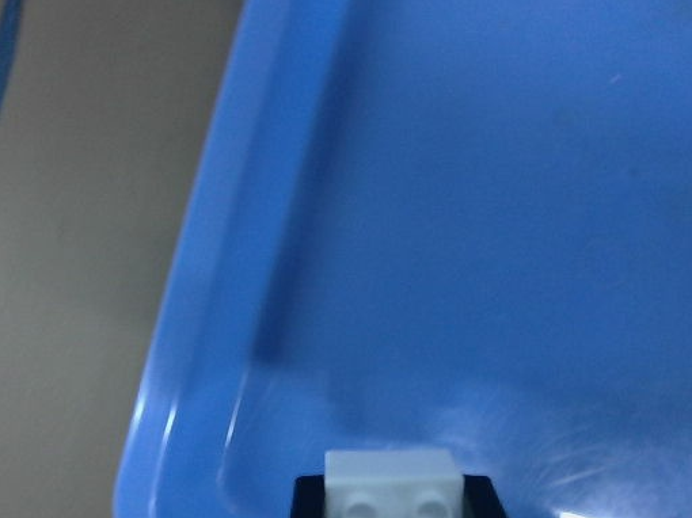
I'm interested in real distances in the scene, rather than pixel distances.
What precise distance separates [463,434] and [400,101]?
0.113 meters

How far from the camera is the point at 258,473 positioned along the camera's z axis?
0.711 feet

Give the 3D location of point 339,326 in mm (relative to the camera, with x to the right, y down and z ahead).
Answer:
(-2, 23, 213)

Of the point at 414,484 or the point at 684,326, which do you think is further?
the point at 684,326

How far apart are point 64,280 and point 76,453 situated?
0.064 m

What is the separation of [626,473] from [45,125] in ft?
0.765

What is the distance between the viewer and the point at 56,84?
0.227 meters

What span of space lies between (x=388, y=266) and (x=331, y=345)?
1.30 inches

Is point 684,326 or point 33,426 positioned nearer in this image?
point 684,326

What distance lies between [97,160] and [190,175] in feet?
0.111

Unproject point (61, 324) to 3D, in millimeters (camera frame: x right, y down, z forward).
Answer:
(-103, 24, 228)

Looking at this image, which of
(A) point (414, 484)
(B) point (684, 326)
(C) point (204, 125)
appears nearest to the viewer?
(A) point (414, 484)

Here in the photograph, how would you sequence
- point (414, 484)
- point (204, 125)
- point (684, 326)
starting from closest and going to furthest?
1. point (414, 484)
2. point (684, 326)
3. point (204, 125)

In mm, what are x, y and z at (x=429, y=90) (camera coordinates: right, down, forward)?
(28, -56, 209)

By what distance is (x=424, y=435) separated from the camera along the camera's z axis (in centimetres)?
20.9

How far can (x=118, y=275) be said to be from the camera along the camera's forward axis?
22.7cm

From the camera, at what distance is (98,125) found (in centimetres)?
22.6

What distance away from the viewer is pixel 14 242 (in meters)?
0.228

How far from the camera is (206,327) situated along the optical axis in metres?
0.209

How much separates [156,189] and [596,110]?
0.152 m

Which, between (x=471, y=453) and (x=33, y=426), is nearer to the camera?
(x=471, y=453)

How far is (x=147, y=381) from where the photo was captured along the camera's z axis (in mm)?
193

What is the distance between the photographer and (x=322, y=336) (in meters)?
0.213
